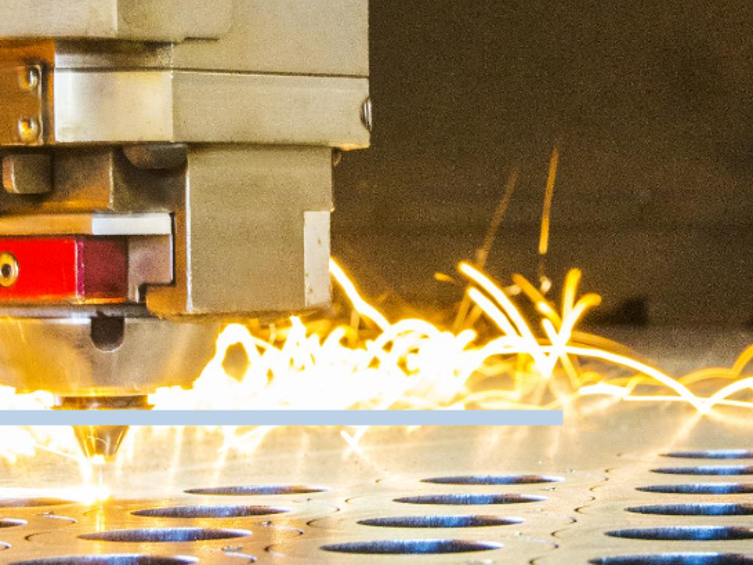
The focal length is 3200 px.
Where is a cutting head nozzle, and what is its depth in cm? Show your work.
Location: (101, 434)
Endpoints: (78, 442), (144, 395)
Apparent size = √((144 - 78)² + (442 - 395)²) = 81 px
Physical size ≈ 1.8 cm
Depth = focal length · physical size / apparent size = 3200 · 1.8 / 81 = 71.1 cm
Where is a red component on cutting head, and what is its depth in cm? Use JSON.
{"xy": [7, 268], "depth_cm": 67.2}
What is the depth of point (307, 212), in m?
0.698
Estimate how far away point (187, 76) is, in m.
0.668
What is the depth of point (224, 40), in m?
0.675
